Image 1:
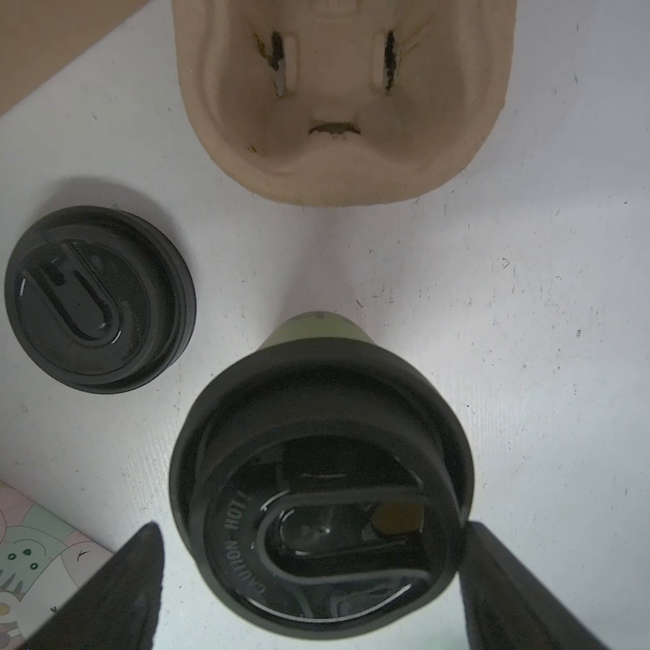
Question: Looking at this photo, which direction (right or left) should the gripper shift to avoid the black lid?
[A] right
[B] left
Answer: [A] right

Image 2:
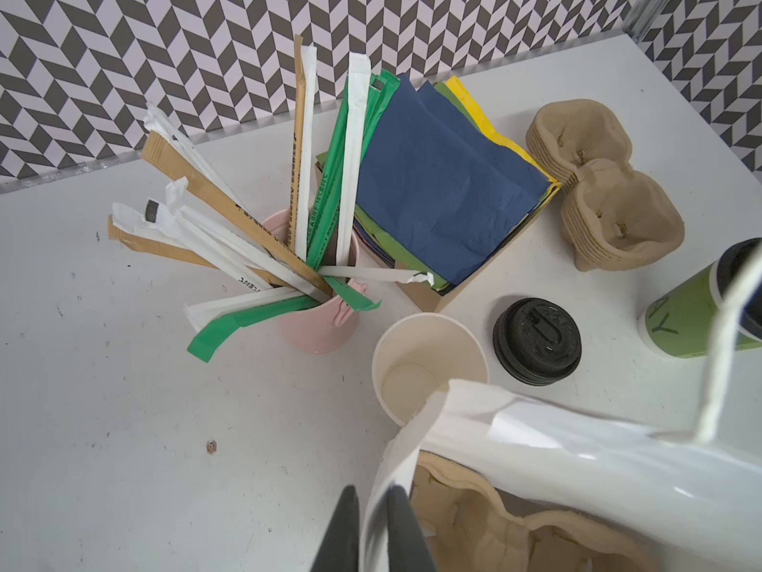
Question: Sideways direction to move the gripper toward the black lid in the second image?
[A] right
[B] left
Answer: [A] right

